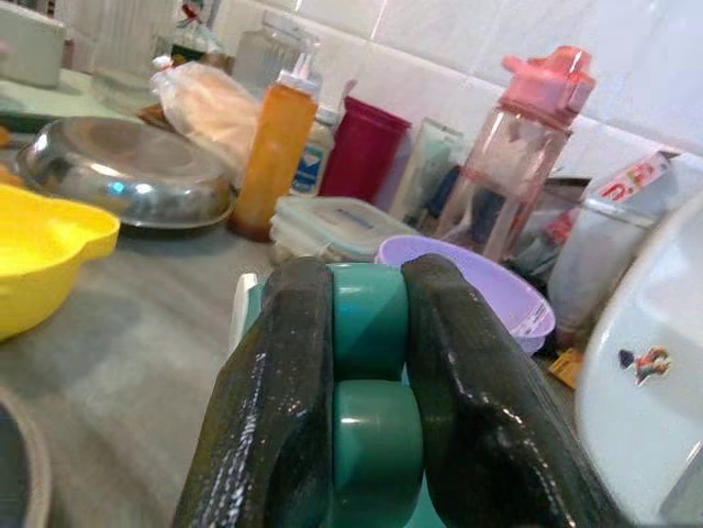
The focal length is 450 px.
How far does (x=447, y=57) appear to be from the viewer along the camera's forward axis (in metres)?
0.654

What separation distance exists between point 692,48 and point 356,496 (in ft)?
2.111

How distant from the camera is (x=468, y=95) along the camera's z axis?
63.3cm

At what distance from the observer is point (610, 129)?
53.6 cm

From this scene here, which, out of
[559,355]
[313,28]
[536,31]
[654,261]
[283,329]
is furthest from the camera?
[313,28]

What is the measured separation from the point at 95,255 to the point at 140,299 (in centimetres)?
6.9

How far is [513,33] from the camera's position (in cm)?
60.5

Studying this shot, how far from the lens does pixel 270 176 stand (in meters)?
0.444

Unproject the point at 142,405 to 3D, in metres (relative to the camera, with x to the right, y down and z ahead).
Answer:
(-0.107, 0.076, 0.227)

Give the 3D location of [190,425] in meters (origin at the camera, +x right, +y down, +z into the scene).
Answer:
(-0.082, 0.086, 0.227)

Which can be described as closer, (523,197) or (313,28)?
(523,197)

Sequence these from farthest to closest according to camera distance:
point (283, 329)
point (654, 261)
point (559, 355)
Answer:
1. point (559, 355)
2. point (654, 261)
3. point (283, 329)

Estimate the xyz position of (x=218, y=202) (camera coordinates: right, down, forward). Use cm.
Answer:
(-12.5, -5.3, 41.9)

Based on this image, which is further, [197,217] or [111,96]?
[111,96]

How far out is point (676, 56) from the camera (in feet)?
1.657

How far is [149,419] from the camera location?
0.723 feet

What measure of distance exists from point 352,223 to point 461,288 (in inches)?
14.11

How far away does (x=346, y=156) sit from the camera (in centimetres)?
63.6

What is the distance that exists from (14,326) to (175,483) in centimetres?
10.8

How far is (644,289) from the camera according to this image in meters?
0.317

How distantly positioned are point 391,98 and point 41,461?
662 millimetres

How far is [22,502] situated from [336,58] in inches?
29.80
